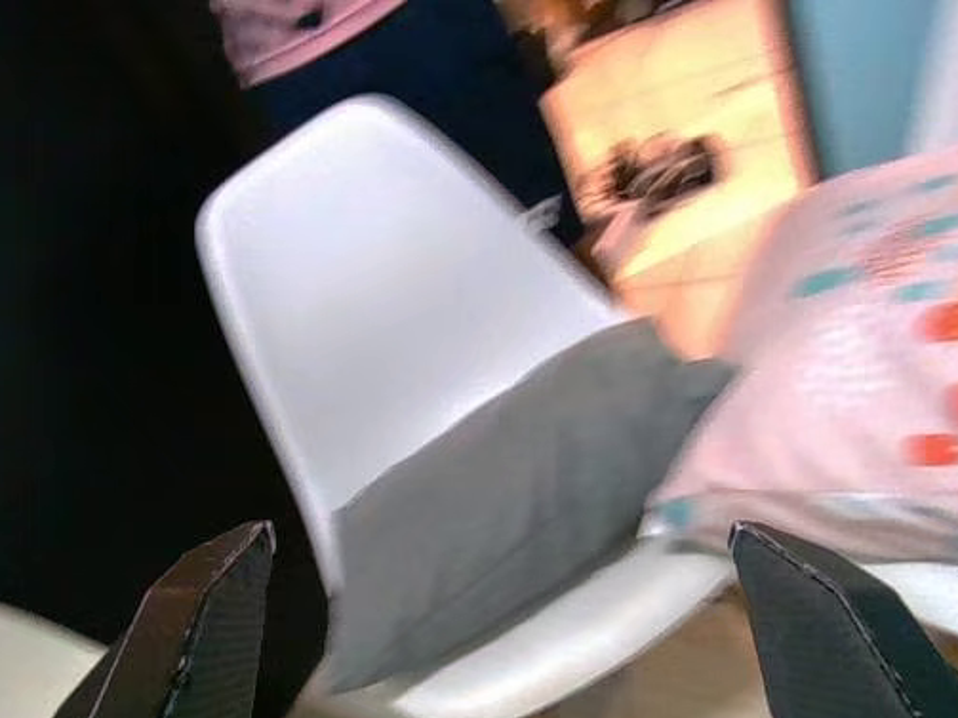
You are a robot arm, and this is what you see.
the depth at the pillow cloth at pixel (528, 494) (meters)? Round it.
roughly 0.62 m
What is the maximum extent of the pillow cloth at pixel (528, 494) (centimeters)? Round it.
roughly 38 cm
